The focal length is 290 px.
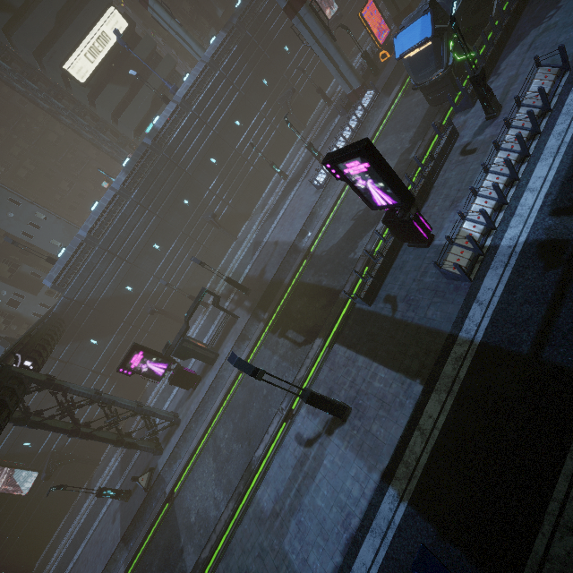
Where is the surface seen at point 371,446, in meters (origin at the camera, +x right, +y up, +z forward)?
(3.15, -5.95, 10.66)

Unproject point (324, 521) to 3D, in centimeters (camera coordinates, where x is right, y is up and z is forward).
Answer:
(140, -865, 1054)

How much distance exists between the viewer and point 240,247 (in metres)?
33.6

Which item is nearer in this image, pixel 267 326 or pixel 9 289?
pixel 267 326

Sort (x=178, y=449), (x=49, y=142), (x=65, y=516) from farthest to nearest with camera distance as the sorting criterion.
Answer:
(x=49, y=142) > (x=65, y=516) > (x=178, y=449)

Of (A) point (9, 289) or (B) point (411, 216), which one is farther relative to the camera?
(A) point (9, 289)

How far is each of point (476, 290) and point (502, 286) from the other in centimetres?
80

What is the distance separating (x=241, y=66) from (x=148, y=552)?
153 feet

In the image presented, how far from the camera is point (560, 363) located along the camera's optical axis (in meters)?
7.95

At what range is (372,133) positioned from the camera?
24.2 meters

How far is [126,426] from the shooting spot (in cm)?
3158

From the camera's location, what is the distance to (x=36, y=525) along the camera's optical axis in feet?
100

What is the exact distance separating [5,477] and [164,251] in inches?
1081

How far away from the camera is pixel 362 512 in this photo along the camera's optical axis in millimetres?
9758

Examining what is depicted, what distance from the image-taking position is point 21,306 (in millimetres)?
38156

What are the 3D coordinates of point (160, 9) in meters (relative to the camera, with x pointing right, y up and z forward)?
(-13.91, 30.63, 31.67)

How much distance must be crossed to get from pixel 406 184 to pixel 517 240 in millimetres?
8344

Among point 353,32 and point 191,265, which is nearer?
point 191,265

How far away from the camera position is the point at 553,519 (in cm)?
668

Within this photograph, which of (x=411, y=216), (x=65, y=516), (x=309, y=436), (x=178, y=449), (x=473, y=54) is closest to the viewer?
(x=411, y=216)

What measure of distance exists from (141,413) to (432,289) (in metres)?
21.2

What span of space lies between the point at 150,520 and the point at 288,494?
45.5ft

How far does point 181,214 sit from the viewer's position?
3325 centimetres
